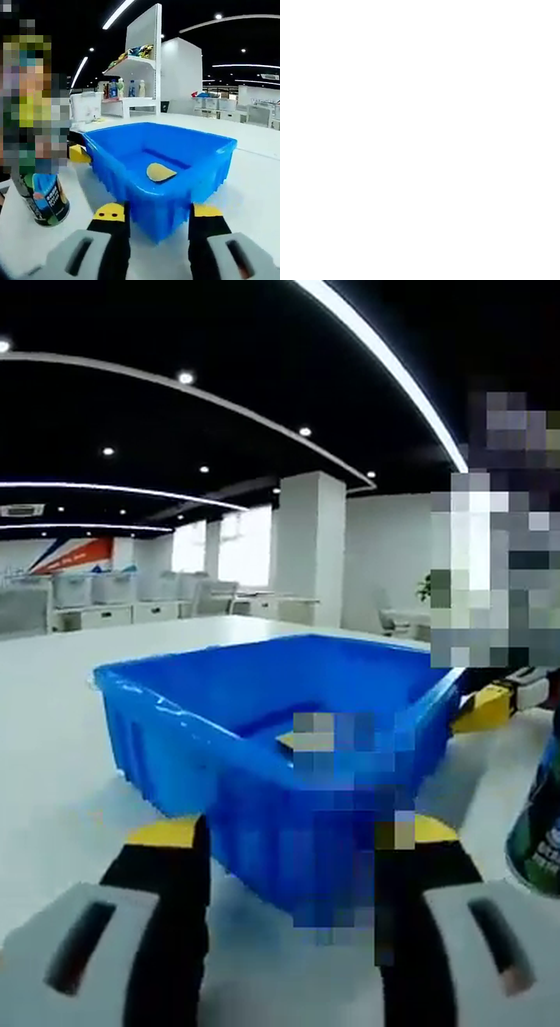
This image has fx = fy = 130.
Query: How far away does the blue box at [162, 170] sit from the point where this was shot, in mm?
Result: Close to 218 millimeters.
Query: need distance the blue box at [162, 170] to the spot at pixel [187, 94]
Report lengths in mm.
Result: Straight line: 3036 millimeters.
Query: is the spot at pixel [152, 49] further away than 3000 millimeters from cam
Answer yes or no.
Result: no
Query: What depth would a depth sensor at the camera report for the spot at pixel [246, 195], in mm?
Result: Looks like 134 millimeters.
